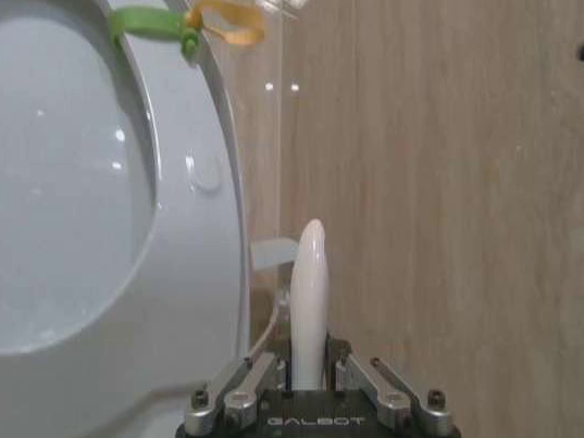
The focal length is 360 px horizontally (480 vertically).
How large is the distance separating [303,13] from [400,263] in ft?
1.825

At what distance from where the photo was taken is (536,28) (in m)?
0.447

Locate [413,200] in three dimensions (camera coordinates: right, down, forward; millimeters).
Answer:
(195, -22, 567)

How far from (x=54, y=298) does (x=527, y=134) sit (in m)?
0.549

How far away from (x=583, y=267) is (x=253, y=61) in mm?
701

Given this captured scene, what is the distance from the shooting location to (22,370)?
26.2 cm

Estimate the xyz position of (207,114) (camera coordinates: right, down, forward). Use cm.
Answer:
(-9.6, -8.8, 40.0)

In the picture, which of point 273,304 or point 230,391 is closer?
point 230,391

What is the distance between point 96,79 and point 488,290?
1.694ft

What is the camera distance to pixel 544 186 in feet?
1.376

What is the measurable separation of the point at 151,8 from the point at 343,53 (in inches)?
17.60

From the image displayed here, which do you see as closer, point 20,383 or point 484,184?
point 20,383

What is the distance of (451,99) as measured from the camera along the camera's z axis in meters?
0.532

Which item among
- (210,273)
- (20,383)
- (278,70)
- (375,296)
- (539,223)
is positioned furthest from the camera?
(278,70)

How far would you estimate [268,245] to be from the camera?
25.73 inches

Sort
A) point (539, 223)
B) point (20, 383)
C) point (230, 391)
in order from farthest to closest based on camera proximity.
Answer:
point (539, 223) → point (20, 383) → point (230, 391)

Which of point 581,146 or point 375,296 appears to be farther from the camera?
point 375,296

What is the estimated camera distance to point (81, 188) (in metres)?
0.363

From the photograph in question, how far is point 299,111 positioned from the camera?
85.3cm

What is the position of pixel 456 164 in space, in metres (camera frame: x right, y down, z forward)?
(0.240, -0.059, 0.515)

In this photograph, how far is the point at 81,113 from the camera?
379mm

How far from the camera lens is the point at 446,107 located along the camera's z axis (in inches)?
21.22

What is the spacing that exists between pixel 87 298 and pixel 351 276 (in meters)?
0.446
